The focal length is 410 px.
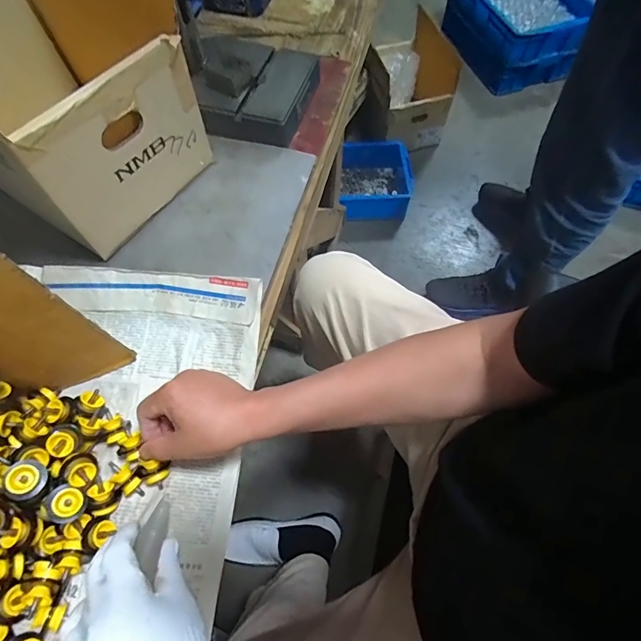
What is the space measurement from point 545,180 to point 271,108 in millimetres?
549

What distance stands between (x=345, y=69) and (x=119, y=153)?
46.0cm

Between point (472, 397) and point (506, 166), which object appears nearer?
point (472, 397)

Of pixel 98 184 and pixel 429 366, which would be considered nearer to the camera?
pixel 429 366

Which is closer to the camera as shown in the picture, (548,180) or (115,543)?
(115,543)

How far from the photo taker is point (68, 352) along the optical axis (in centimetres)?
43.2

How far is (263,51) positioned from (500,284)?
0.758 m

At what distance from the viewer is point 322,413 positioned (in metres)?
0.390

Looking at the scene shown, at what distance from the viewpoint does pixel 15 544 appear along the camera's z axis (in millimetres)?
376

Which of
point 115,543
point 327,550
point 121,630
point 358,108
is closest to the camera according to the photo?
point 121,630

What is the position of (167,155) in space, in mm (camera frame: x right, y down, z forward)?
(-207, -223, 555)

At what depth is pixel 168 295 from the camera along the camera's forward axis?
0.516 m

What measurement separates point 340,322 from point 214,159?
0.336 m

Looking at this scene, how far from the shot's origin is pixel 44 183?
439 millimetres

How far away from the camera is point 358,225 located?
133.9 cm

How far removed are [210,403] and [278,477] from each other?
731 millimetres

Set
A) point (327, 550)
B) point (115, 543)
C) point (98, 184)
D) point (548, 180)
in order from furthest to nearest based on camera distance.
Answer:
point (327, 550)
point (548, 180)
point (98, 184)
point (115, 543)

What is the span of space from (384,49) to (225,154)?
1.125 metres

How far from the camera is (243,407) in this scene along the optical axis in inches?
15.43

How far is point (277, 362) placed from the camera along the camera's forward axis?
115.1 centimetres

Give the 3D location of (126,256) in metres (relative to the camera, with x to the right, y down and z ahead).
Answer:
(-0.273, -0.089, 0.578)

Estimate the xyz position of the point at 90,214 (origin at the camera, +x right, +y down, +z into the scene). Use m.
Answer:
(-0.278, -0.128, 0.497)

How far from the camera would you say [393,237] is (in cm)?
134.7
